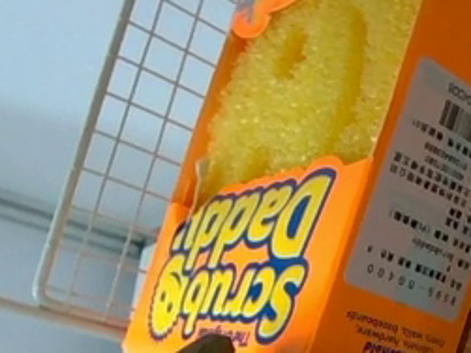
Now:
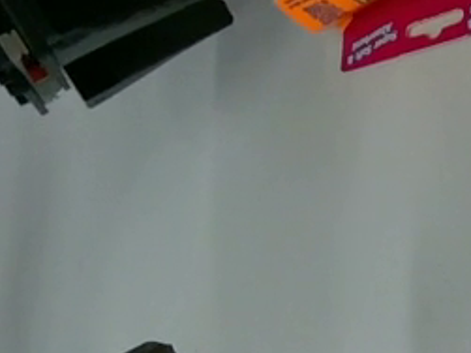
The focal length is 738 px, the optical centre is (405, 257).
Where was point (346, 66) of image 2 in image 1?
out of view
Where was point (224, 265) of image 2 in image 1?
out of view
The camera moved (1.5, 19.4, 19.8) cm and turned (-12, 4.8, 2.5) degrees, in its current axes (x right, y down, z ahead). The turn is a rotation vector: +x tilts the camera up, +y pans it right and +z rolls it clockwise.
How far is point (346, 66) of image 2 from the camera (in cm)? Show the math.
In image 1: out of view, so can't triangulate
Depth by eye ~ 30.4 cm
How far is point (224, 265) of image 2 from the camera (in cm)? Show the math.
In image 1: out of view, so can't triangulate
Depth by eye ~ 34.9 cm
